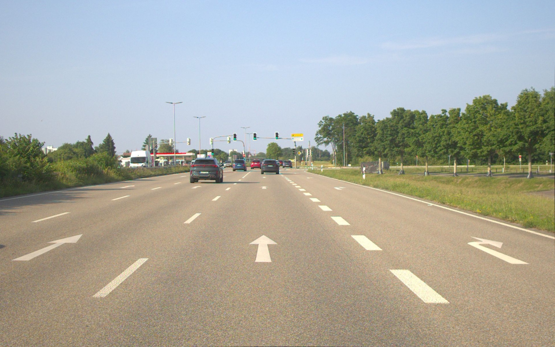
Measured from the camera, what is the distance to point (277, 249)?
53.6 ft

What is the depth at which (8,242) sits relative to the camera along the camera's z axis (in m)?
17.6

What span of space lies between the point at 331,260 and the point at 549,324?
222 inches

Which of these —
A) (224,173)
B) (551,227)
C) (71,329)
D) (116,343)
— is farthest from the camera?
(224,173)

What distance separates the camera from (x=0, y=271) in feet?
42.9

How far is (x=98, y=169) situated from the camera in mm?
58583

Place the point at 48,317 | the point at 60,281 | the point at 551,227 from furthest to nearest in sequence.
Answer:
1. the point at 551,227
2. the point at 60,281
3. the point at 48,317

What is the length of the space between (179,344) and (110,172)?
53.4 m

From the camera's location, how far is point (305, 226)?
21.7 metres

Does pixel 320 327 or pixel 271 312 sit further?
pixel 271 312

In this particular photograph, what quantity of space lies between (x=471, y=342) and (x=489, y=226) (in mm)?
14571

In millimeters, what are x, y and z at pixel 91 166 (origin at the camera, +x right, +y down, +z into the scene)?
(-10482, -205, 56373)

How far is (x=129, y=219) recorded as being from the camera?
23.8m

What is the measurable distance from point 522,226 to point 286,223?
532cm

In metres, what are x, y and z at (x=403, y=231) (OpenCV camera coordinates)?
(2.65, 1.26, 20.53)

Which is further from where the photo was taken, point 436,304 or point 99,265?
point 99,265

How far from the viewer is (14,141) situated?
4392 centimetres

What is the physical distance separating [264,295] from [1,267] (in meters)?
4.34

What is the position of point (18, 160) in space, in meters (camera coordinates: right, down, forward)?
(-10.83, -0.38, 41.67)

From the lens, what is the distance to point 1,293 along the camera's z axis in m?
11.1

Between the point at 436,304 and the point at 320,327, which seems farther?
the point at 436,304

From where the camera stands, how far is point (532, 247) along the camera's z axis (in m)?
17.3

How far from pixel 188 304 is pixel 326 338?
2.30 m
